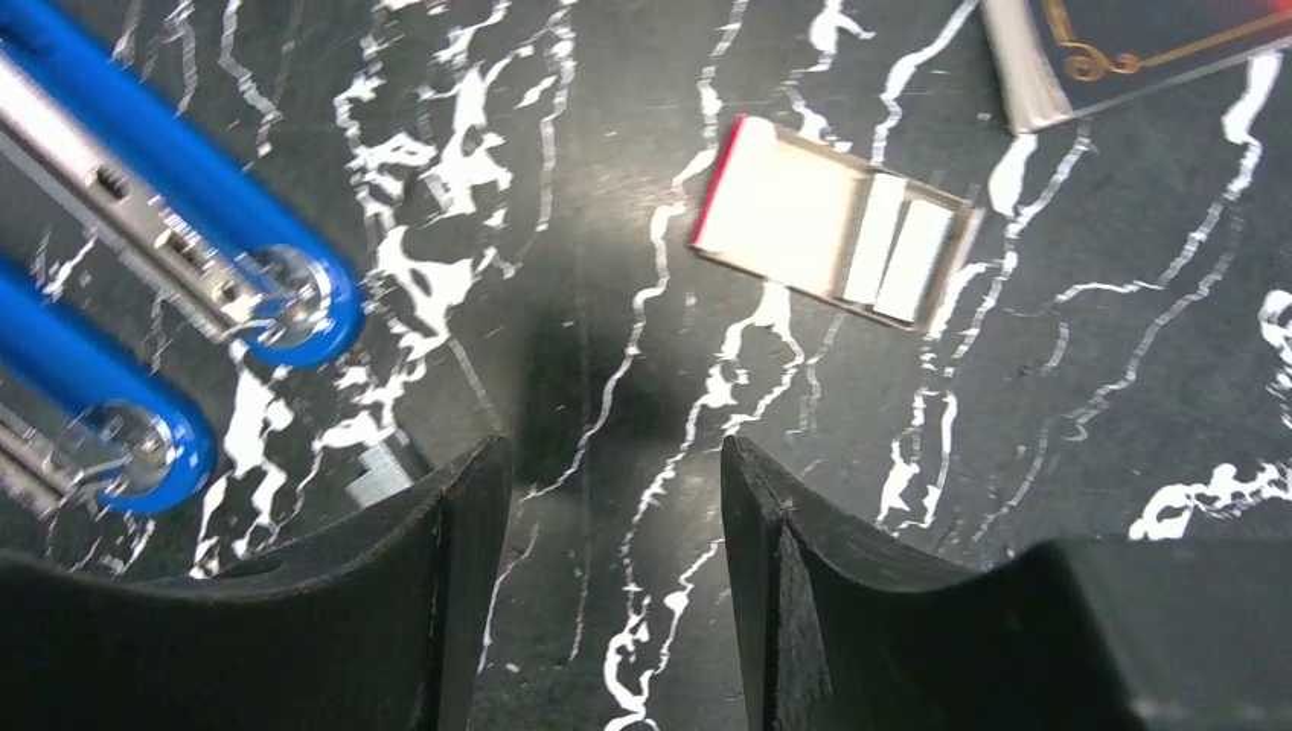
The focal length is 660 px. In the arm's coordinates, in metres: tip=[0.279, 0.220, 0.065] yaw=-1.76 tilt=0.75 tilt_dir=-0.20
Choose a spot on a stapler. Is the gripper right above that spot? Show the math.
Stapler: at (200, 229)
Going straight down, the gripper lands at: (616, 409)
Offset right in the picture ≈ -0.105 m
Offset up in the picture ≈ 0.052 m
Picture right, in the arm's axes = (cos(yaw), sin(yaw)) = (cos(-1.76), sin(-1.76)) = (-0.188, -0.982)
Picture up, in the arm's axes = (-sin(yaw), cos(yaw)) = (0.982, -0.188)
Move = offset right × picture right + offset up × picture up = -0.105 × (-0.188, -0.982) + 0.052 × (0.982, -0.188) = (0.071, 0.093) m
Goal = tip + move = (0.279, 0.220) + (0.071, 0.093) = (0.350, 0.313) m
Distance to move = √(0.071² + 0.093²) = 0.117 m
Lined up (within 0.02 m)? 0.117 ≥ 0.02, so no
